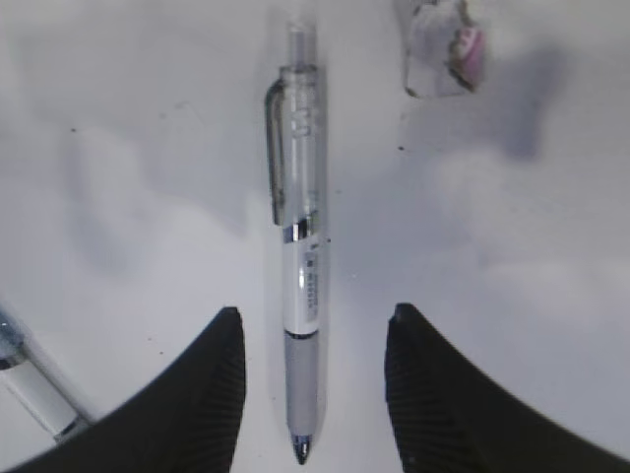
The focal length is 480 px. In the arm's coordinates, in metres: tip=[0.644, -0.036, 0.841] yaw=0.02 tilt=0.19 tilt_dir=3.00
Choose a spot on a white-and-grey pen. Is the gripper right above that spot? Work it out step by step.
White-and-grey pen: at (300, 247)
Where the gripper would land: (332, 249)
Error right in the image ≈ -0.009 m
Error up in the image ≈ 0.003 m
Image right, in the arm's axes = (cos(yaw), sin(yaw)) = (cos(0.02), sin(0.02)) = (1.000, 0.020)
Image up, in the arm's axes = (-sin(yaw), cos(yaw)) = (-0.020, 1.000)
Move = error right × image right + error up × image up = -0.009 × (1.000, 0.020) + 0.003 × (-0.020, 1.000) = (-0.009, 0.003) m
Goal = tip + move = (0.644, -0.036) + (-0.009, 0.003) = (0.635, -0.033) m
Length of the move = √((-0.009)² + 0.003²) = 0.009 m
Lined up (within 0.02 m)? 0.009 < 0.02, so yes
